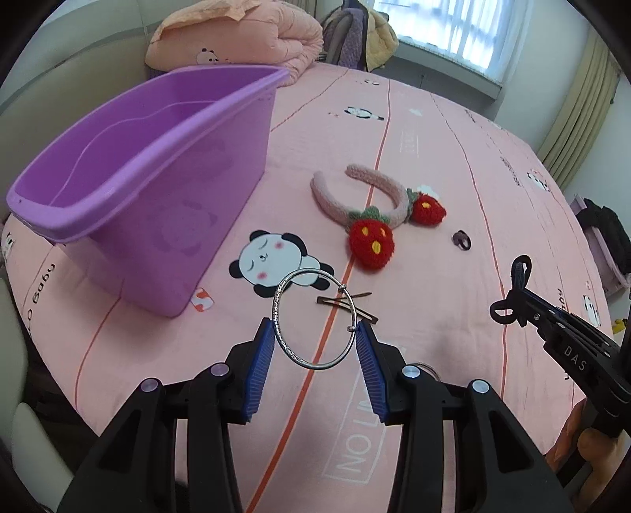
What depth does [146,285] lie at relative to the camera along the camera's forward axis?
0.562 ft

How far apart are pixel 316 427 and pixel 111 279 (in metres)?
0.241

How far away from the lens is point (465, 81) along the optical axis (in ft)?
4.881

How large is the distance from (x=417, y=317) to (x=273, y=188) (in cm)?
28.4

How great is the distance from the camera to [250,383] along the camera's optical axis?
7.2 cm

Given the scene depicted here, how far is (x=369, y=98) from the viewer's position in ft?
2.459

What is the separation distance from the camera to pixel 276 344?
23.2 centimetres

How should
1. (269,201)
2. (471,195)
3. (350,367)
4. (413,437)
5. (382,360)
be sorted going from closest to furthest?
(413,437), (382,360), (350,367), (269,201), (471,195)

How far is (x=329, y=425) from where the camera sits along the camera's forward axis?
190mm

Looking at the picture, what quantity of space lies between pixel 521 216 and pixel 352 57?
1402mm

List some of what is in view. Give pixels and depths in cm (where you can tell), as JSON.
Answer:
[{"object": "brown hair clip", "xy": [364, 313]}, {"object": "small dark hair tie", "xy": [461, 240]}, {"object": "thin silver bangle", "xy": [319, 367]}, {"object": "purple bin", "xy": [157, 189], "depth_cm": 13.3}]

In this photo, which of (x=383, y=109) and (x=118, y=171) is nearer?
(x=118, y=171)

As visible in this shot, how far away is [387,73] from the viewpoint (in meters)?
2.014

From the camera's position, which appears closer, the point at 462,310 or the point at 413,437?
the point at 413,437

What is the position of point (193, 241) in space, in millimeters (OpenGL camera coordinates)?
(-122, 22, -218)

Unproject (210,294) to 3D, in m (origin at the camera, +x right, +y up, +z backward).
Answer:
(-0.120, -0.035, -0.256)

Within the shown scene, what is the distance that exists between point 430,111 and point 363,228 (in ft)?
2.916

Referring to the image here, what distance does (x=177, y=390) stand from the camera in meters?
0.066
